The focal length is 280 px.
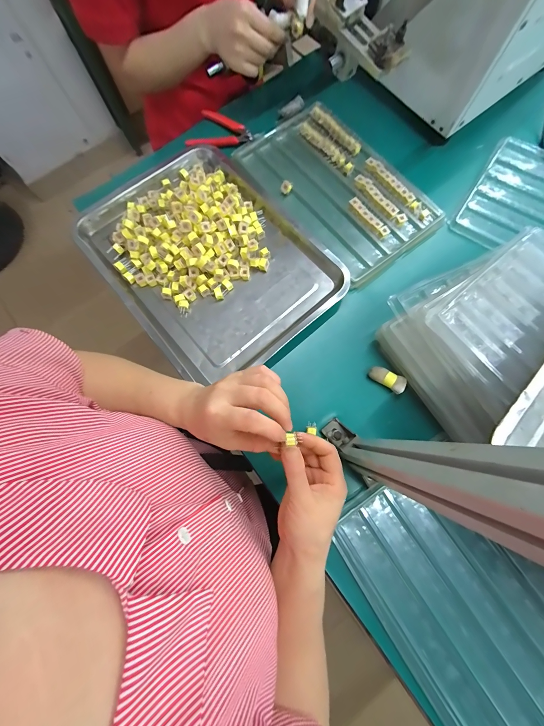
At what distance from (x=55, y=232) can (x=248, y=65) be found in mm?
1218

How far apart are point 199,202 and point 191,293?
0.134m

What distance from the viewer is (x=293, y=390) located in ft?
1.346

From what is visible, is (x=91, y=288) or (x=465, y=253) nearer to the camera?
(x=465, y=253)

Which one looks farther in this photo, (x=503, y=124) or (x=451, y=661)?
(x=503, y=124)

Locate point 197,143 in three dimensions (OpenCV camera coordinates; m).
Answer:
(-0.133, -0.389, 0.489)

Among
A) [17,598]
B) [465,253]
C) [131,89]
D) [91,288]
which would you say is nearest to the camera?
[17,598]

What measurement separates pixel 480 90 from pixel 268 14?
0.337m

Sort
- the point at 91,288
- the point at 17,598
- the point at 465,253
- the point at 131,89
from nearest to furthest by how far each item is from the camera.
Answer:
1. the point at 17,598
2. the point at 465,253
3. the point at 131,89
4. the point at 91,288

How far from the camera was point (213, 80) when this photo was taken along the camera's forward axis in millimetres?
552

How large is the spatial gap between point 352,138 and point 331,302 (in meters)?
0.320

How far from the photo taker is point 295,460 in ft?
0.830

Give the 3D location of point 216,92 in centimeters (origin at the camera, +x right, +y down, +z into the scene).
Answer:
(-11.7, -57.2, 58.4)

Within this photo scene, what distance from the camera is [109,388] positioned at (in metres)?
0.314

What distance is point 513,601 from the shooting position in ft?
1.048

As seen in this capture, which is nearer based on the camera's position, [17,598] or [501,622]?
[17,598]

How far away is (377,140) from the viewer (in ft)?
1.799

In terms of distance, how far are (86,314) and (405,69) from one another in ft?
4.938

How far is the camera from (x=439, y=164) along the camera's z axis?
500mm

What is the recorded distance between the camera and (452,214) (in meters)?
0.459

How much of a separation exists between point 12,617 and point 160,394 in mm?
201

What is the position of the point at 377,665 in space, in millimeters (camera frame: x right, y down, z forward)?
(355, 1018, 928)

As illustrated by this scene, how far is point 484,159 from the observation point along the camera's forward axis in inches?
19.31
